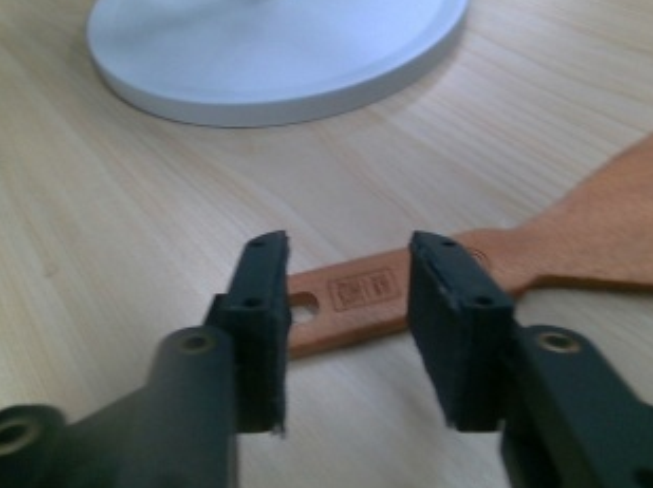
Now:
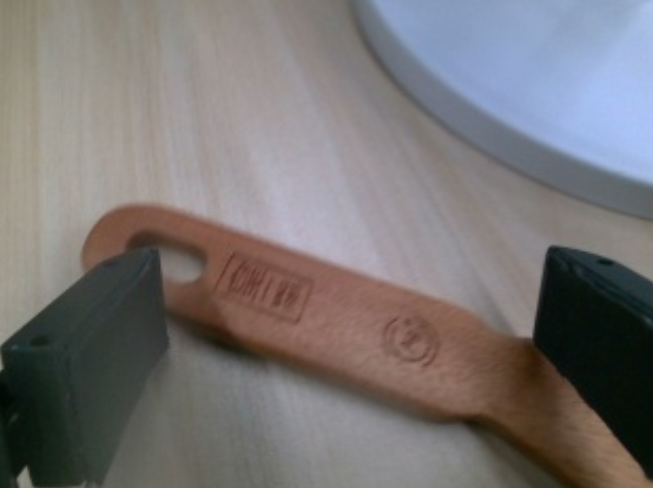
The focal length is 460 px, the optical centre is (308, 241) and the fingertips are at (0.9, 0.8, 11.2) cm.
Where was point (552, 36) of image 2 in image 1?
[225, 32]
